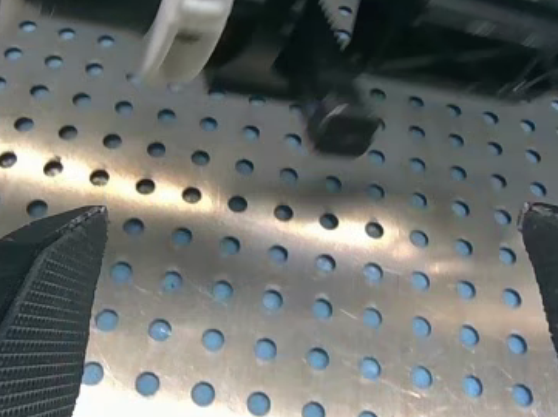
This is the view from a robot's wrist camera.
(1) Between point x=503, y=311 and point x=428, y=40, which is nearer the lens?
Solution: point x=428, y=40
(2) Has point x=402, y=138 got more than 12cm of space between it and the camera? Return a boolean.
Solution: True
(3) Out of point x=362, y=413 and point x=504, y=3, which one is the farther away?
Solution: point x=362, y=413
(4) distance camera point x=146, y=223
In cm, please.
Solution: 20.2
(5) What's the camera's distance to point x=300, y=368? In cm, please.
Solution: 18.9
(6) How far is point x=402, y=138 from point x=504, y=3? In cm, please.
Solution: 12.4
